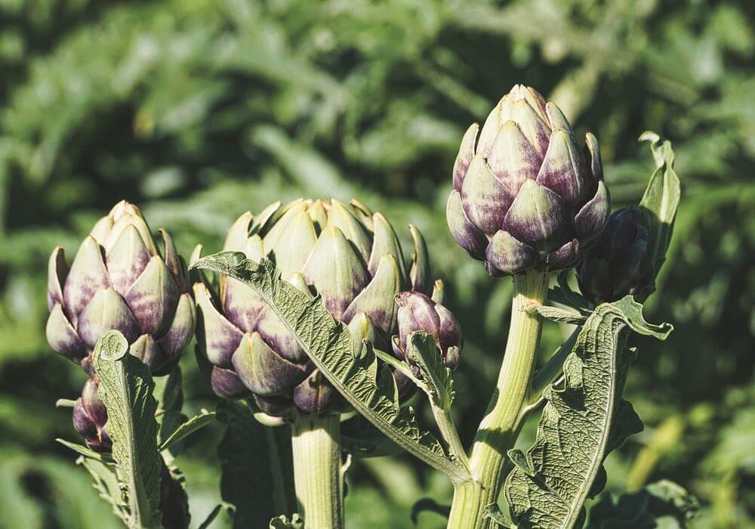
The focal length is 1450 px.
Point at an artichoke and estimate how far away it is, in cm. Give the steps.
Position in the image: (312, 267)
Edges: (213, 385), (385, 220)
Size in the image = sqrt((385 - 213)^2 + (385 - 220)^2) = 238 px
Real size: about 10.8 cm
Distance = focal length * real size / size in the image = 1450 * 10.8 / 238 = 65.8 cm
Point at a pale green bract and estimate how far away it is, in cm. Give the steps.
Position in the image: (338, 358)
Edges: (223, 252), (467, 478)
Size in the image = sqrt((467 - 223)^2 + (478 - 252)^2) = 333 px
Real size: about 14.5 cm
Distance = focal length * real size / size in the image = 1450 * 14.5 / 333 = 63.1 cm
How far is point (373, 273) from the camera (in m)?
0.663
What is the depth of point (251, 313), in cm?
65.5
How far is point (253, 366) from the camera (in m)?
0.651
